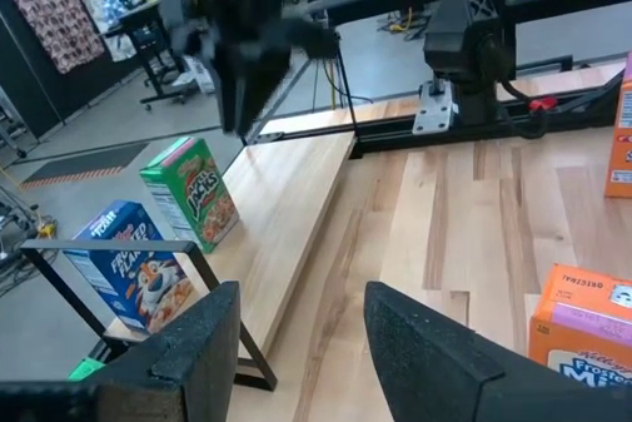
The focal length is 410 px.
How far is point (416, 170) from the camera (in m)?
0.558
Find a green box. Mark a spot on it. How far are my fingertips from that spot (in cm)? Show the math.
Where the fingertips would meet: at (303, 298), depth: about 11.0 cm
Green box: at (190, 195), depth: about 45.9 cm
Ahead = object depth - fingertip depth = 45.9 - 11.0 = 34.9 cm
Right of the fingertips: about -9.5 cm
Down from the fingertips: about -5.5 cm
Total distance = sqrt(ahead^2 + right^2 + down^2) = sqrt(34.9^2 + (-9.5)^2 + (-5.5)^2) = 36.6 cm
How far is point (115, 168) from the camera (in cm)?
341.7
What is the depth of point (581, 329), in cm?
20.1
